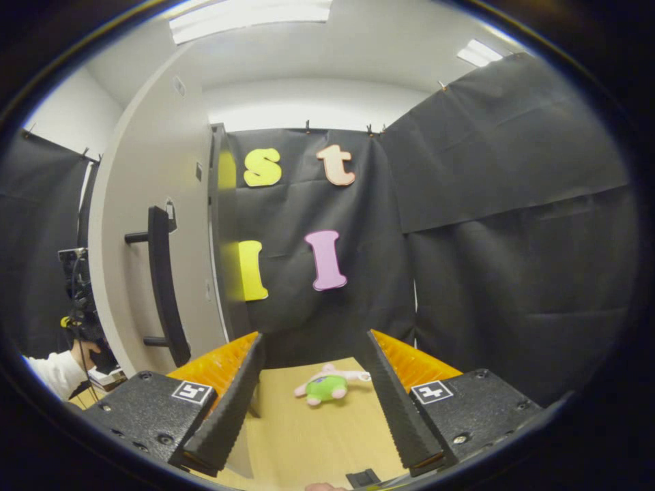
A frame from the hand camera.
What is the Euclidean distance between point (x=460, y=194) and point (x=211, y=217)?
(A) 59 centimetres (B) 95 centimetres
B
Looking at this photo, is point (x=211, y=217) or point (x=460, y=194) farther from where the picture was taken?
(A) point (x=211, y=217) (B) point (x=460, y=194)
B
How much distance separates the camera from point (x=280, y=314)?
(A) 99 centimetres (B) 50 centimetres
A
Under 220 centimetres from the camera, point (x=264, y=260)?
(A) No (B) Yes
B
